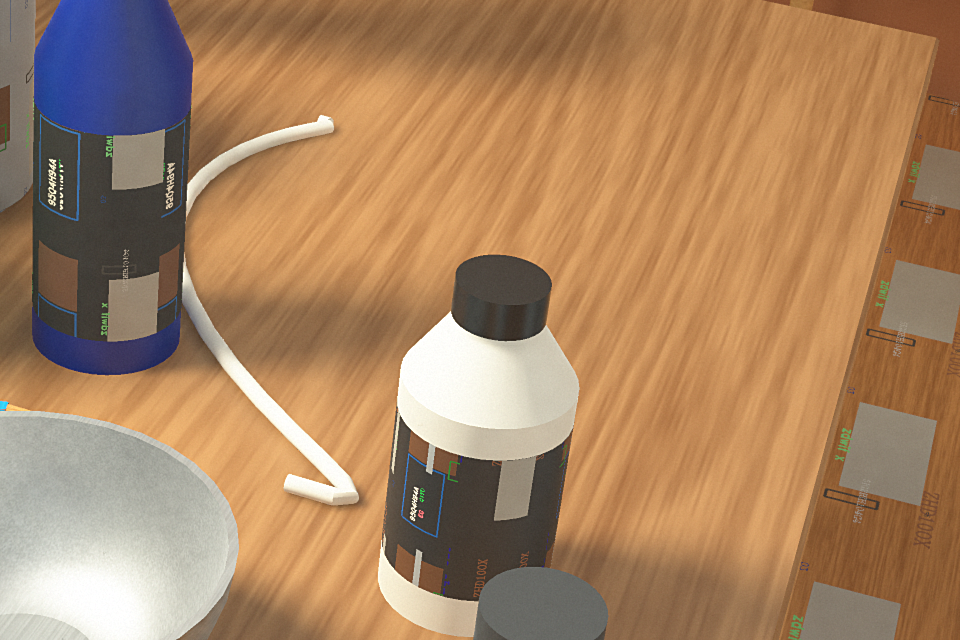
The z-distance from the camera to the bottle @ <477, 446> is 68.7 centimeters.
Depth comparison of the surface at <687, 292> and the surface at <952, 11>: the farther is the surface at <952, 11>.
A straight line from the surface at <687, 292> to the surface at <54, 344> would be 26.5 centimeters long.
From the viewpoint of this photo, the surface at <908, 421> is 223.5 centimeters away.
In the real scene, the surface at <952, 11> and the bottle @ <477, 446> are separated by 228.1 centimeters, point to point.
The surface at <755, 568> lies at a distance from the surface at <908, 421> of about 149.8 centimeters.
